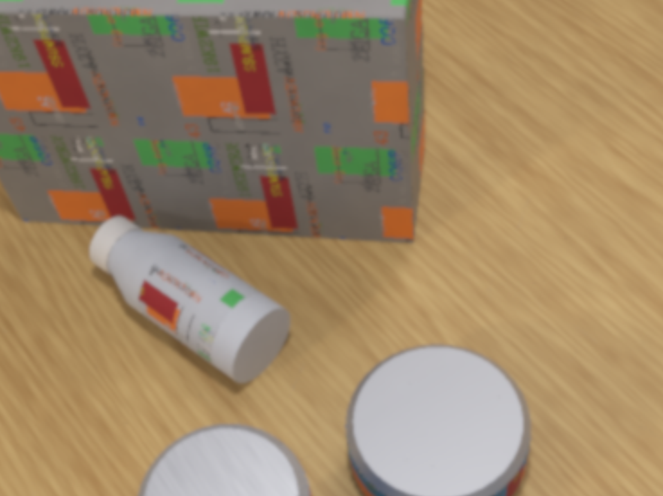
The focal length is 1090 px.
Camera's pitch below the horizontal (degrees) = 55 degrees
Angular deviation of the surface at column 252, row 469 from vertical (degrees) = 90 degrees
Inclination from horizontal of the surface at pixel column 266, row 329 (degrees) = 90 degrees
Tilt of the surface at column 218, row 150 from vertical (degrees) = 0 degrees
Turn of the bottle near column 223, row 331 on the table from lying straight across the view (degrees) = 39 degrees
